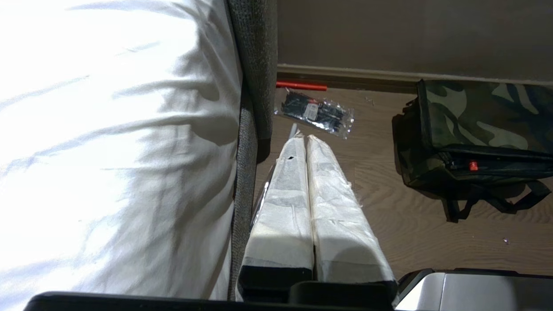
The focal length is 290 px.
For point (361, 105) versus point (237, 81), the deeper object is point (361, 105).
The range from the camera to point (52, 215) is sixteen centimetres.
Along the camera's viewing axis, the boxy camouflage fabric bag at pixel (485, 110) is sixty-five centimetres out.
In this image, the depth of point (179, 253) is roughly twenty-two centimetres.
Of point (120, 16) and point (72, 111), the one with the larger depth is point (120, 16).
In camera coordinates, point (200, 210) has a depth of twenty-seven centimetres.
